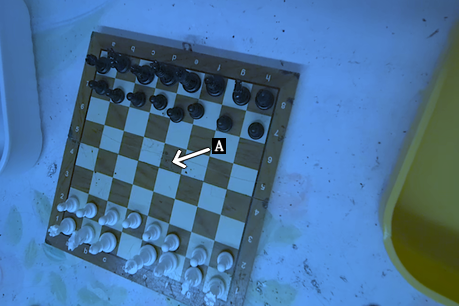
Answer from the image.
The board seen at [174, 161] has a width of 9.4 inches.
